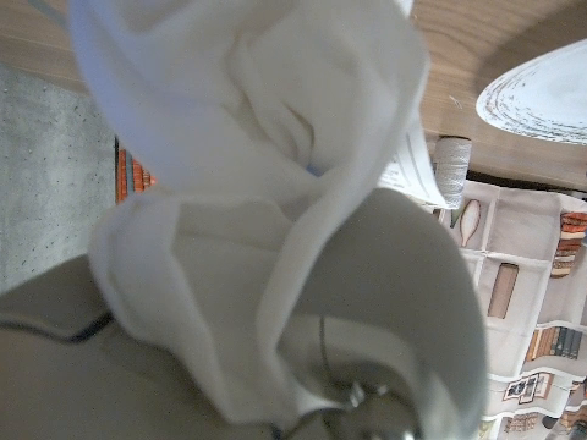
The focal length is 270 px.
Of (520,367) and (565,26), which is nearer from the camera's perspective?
(565,26)

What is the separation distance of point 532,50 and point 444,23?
62 millimetres

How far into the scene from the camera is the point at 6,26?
282 mm

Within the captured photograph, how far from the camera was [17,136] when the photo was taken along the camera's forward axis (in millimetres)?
496

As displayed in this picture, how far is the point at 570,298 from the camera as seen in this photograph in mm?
844

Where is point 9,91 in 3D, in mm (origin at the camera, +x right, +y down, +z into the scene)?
(-481, -201, 470)

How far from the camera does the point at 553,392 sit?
88.8cm

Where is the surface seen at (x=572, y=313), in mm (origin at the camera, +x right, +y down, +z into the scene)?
(895, 278, 851)

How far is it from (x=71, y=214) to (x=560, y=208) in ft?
4.31

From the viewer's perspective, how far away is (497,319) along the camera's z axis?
0.82 meters

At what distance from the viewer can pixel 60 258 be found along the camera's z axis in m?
0.64

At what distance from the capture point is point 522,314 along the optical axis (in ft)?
2.69

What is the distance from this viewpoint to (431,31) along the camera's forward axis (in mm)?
165

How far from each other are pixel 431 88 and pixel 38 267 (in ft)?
2.50

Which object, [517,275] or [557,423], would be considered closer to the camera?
[517,275]

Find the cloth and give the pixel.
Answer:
(265, 183)

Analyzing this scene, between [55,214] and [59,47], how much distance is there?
430 mm

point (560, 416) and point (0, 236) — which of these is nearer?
point (0, 236)
